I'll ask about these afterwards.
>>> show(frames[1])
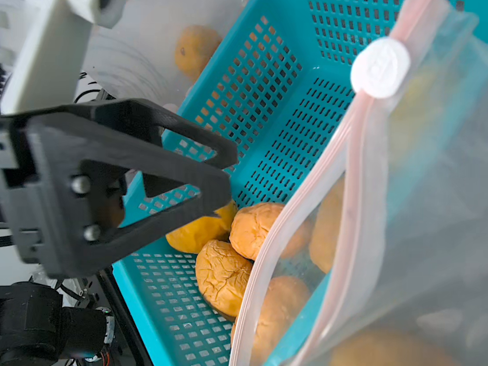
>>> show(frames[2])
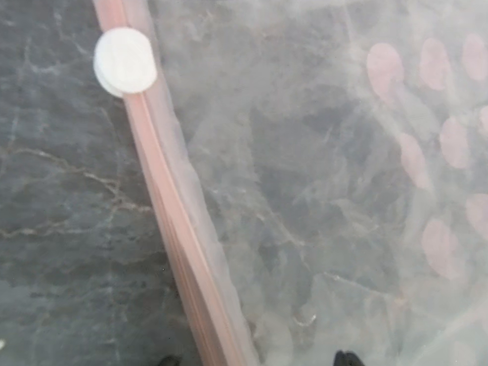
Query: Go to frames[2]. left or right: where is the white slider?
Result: left
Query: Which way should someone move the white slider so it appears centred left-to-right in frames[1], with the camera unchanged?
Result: left
